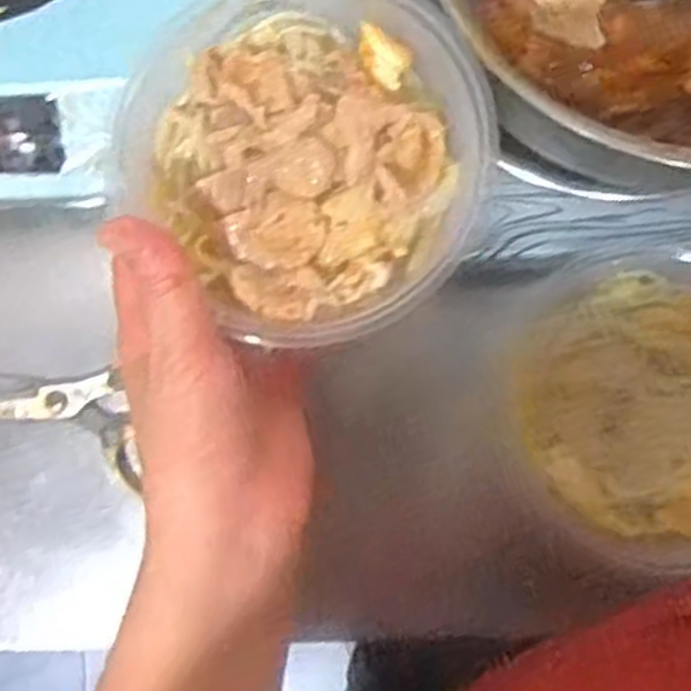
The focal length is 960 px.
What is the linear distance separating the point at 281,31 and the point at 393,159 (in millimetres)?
69

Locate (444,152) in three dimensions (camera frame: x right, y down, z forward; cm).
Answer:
(3.9, -7.6, 36.9)

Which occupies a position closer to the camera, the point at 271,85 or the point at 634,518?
the point at 271,85

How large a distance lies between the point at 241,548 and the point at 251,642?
30 mm

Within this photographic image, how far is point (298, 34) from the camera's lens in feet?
1.214

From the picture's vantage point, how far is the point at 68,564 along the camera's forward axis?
1.658 ft

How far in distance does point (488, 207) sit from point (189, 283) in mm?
187

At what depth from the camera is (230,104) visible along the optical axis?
0.364 m

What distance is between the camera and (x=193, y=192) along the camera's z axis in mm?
369

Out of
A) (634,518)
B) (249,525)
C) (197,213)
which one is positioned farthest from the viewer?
(634,518)

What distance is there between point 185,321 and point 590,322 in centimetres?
21.6

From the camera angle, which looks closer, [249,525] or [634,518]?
[249,525]

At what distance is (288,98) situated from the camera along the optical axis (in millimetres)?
367

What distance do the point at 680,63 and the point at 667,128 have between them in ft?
0.102

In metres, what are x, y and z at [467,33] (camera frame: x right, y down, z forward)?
(0.047, -0.120, 0.355)

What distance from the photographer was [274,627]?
34.5 centimetres

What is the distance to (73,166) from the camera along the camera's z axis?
1.595 ft

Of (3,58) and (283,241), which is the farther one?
(3,58)

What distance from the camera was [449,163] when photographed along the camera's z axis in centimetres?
37.1

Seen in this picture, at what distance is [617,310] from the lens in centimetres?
46.3

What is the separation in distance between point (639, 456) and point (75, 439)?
0.917 feet

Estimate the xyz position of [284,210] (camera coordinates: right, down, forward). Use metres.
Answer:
(-0.023, -0.052, 0.363)

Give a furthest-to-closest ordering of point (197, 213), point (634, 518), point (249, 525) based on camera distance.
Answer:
point (634, 518), point (197, 213), point (249, 525)
